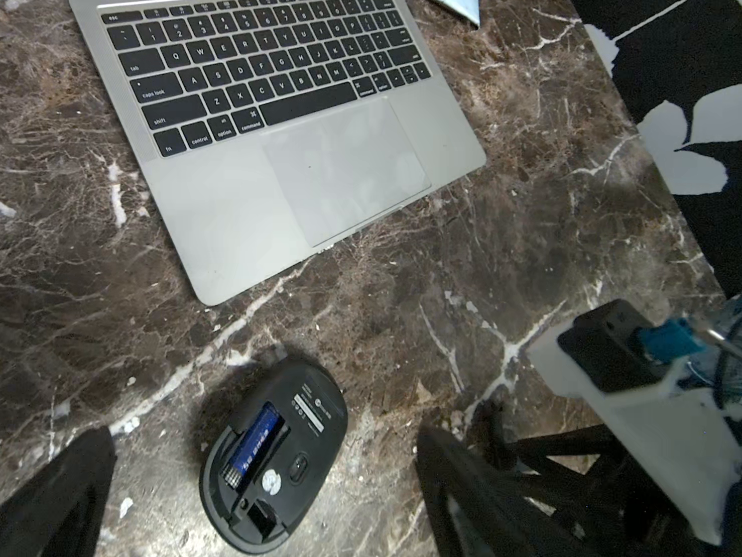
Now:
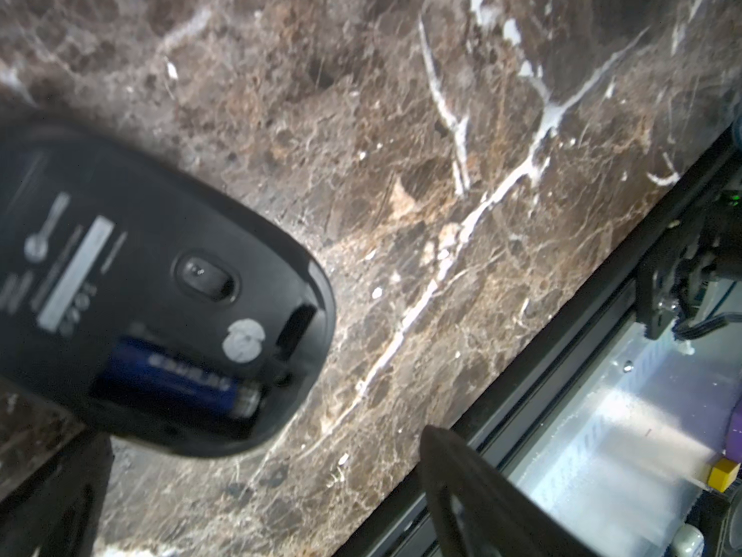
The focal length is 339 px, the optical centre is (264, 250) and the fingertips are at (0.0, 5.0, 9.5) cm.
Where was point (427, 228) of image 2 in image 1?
[441, 411]
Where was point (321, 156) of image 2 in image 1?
[377, 365]
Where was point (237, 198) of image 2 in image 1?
[339, 383]
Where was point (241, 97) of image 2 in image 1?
[342, 337]
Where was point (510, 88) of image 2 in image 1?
[478, 334]
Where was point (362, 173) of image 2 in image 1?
[399, 375]
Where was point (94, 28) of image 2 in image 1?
[293, 313]
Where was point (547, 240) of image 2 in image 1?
[534, 433]
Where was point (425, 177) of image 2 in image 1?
[435, 380]
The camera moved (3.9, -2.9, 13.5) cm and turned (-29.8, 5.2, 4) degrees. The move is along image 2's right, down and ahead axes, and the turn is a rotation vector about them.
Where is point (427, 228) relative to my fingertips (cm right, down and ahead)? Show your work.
Same point in image 1: (441, 411)
Lens distortion: small, but non-square pixels can throw off triangulation
Depth by eye ≈ 14.6 cm
Right of the camera = (x - centre x) * depth / focal length = (427 - 264) * 14.6 / 339 = 7.0 cm
Down from the camera = (y - centre y) * depth / focal length = (228 - 250) * 14.6 / 339 = -0.9 cm
From the fingertips = (right, down, depth) - fingertips = (7.0, -0.9, 14.6) - (0.0, 5.0, 9.5) = (7.0, -5.9, 5.1) cm
Would closing now pinch that exact spot? no
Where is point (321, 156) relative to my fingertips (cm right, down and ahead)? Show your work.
Same point in image 1: (377, 365)
Lens distortion: small, but non-square pixels can throw off triangulation
Depth by eye ≈ 11.6 cm
Right of the camera ≈ 1.9 cm
Down from the camera ≈ -3.0 cm
From the fingertips = (right, down, depth) - fingertips = (1.9, -3.0, 11.6) - (0.0, 5.0, 9.5) = (1.9, -8.0, 2.1) cm
Would closing now pinch that exact spot? no
